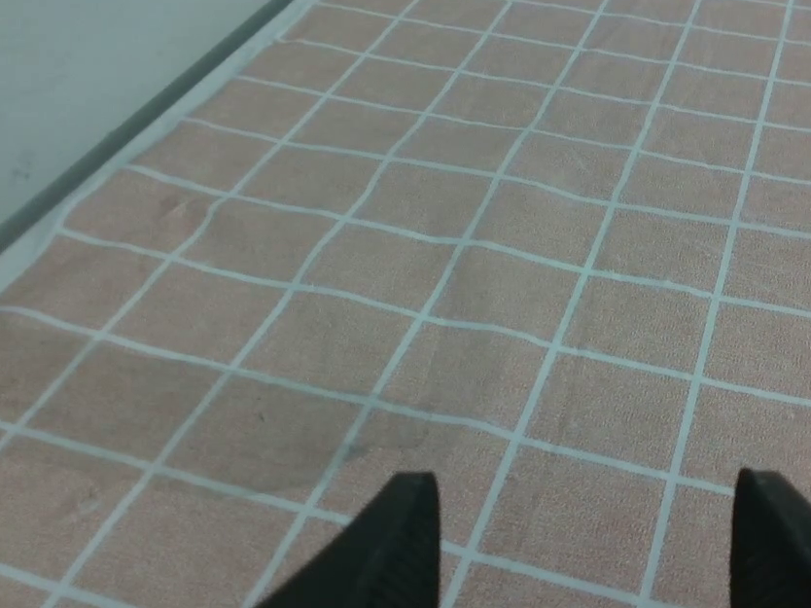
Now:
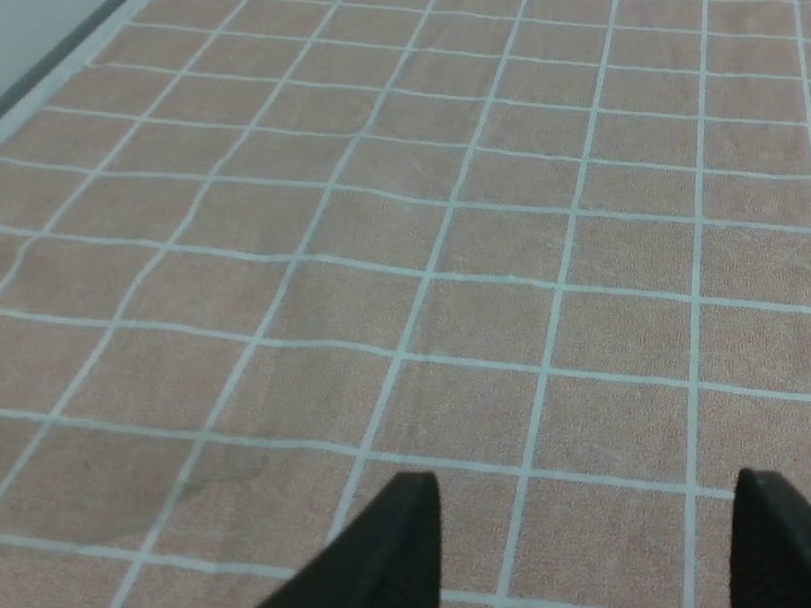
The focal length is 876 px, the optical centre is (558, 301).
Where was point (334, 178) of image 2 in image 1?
[502, 169]
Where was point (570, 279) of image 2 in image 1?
[727, 291]
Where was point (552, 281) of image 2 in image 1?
[709, 291]
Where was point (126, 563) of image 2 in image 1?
[293, 514]
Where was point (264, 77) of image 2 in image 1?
[440, 65]
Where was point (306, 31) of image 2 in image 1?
[481, 23]
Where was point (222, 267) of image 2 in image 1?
[392, 243]
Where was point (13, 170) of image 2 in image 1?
[208, 133]
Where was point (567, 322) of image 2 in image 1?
[722, 334]
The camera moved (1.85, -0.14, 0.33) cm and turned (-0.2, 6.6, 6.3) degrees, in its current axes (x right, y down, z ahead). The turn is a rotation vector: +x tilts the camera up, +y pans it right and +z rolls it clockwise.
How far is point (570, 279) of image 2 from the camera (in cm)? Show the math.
Match in image 1: (727, 291)
Lens distortion: small
Corrected for the turn = (727, 291) rotated by (0.2, -6.6, -6.3) degrees = (622, 275)
Disparity in x = 622 - 570 = 52 px
Pixels from centre = 622 - 558 = 64 px
Depth = (focal length × move right - pixels from centre × move ahead) / disparity = (876 × 1.85 - 64 × 0.33) / 52 = (1620.6 - 21.12) / 52 = 1599.48 / 52 = 30.8 cm
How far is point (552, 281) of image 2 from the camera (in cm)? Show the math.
Match in image 1: (709, 291)
Lens distortion: small
Corrected for the turn = (709, 291) rotated by (0.2, -6.6, -6.3) degrees = (605, 277)
Disparity in x = 605 - 552 = 53 px
Pixels from centre = 605 - 558 = 47 px
Depth = (focal length × move right - pixels from centre × move ahead) / disparity = (876 × 1.85 - 47 × 0.33) / 53 = (1620.6 - 15.51) / 53 = 1605.09 / 53 = 30.3 cm
